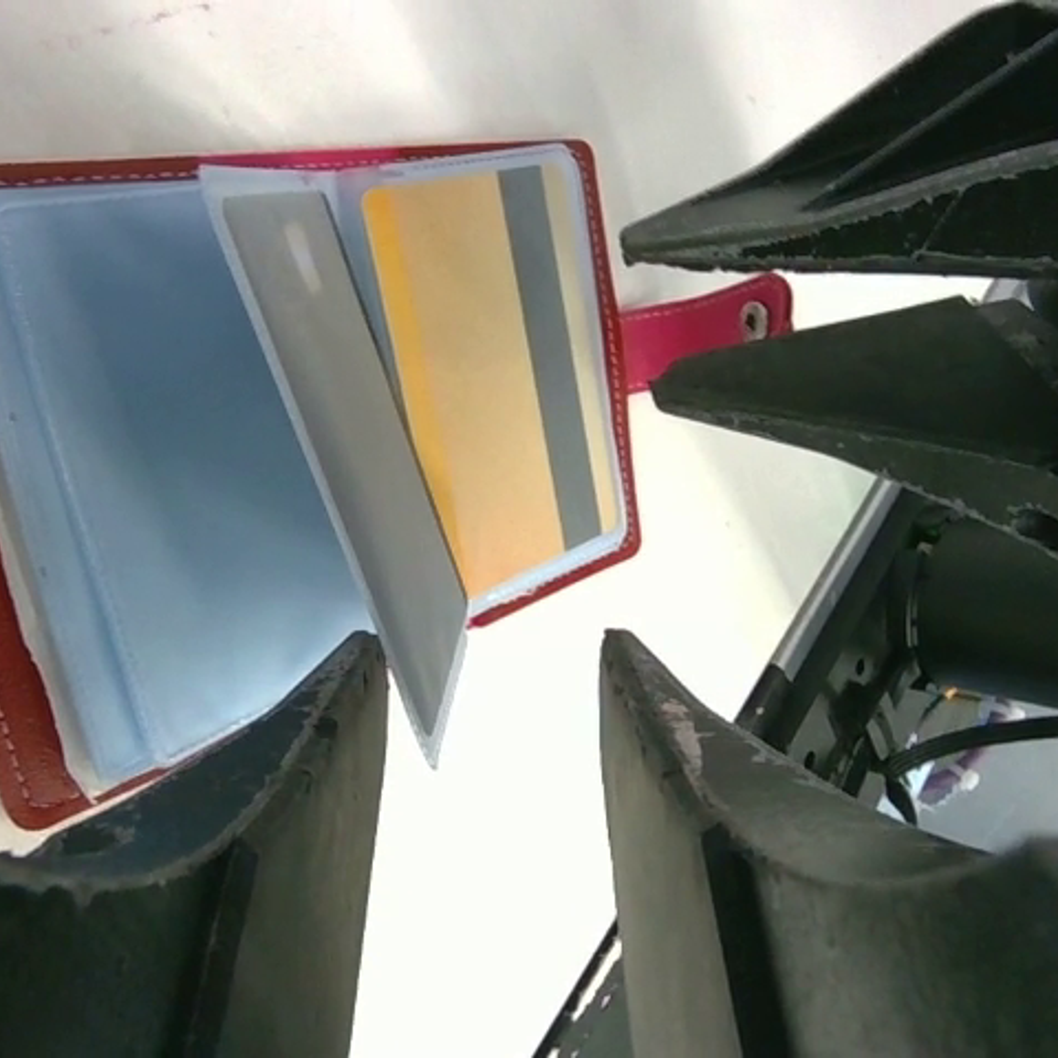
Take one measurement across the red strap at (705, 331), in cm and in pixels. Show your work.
Actual size ≈ 4.1 cm
Endpoints: (624, 353), (791, 310)
Size in the image = √((791 - 624)² + (353 - 310)²) = 172 px
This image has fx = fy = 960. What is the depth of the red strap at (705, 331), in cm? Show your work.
Distance = focal length × actual size / size in the image = 960 × 4.1 / 172 = 22.9 cm
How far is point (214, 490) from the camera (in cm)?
16.5
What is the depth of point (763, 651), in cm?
30.1
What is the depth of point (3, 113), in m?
0.145
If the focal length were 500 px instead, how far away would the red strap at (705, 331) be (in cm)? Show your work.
Distance = focal length × actual size / size in the image = 500 × 4.1 / 172 = 11.9 cm
